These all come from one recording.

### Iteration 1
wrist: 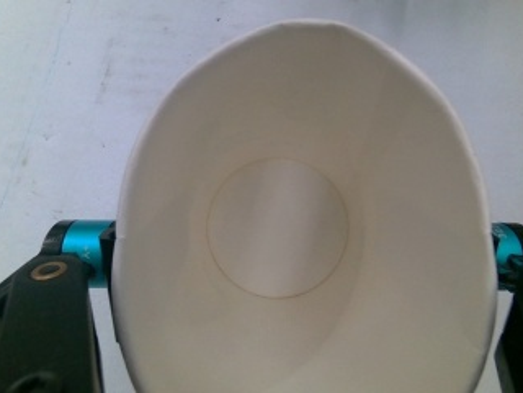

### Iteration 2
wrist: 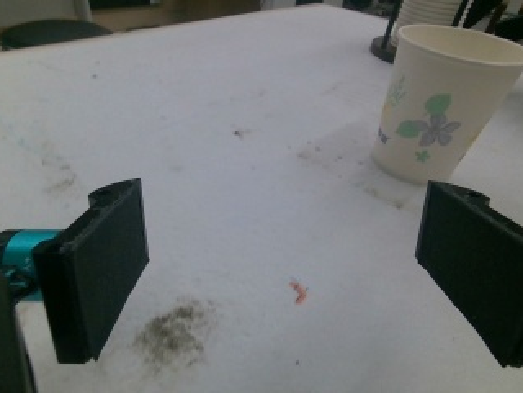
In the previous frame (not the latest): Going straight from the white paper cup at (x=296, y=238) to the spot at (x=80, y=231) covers 6.7 cm.
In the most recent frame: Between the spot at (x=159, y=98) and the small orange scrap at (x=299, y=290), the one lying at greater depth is the spot at (x=159, y=98).
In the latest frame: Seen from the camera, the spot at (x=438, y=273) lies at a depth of 9.5 cm.
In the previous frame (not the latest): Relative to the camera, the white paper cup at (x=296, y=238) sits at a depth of 12.1 cm.
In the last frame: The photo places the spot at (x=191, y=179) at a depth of 20.9 cm.
